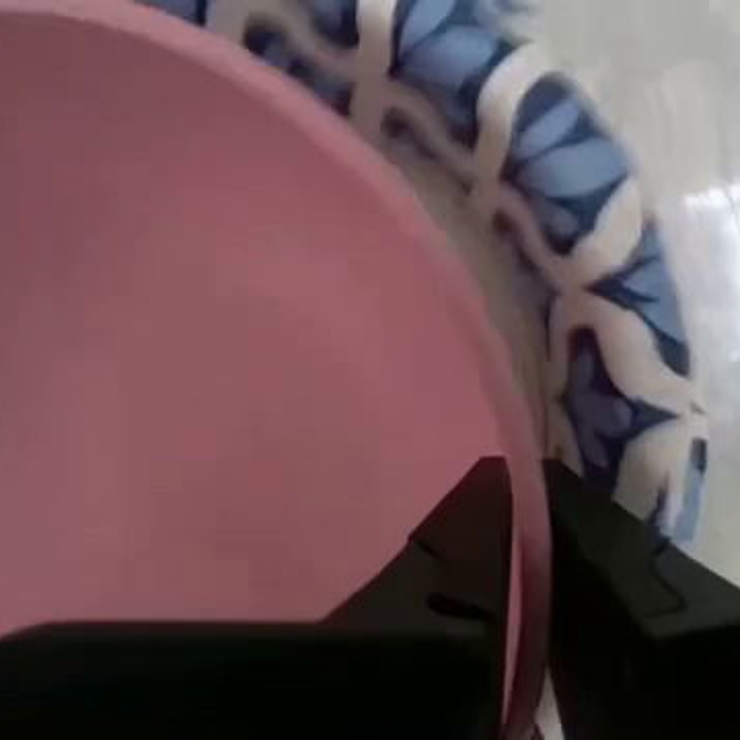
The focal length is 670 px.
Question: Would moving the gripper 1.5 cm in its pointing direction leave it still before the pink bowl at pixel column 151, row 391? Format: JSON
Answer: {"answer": true}

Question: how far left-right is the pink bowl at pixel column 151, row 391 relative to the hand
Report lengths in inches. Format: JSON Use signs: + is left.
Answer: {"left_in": 2.8}

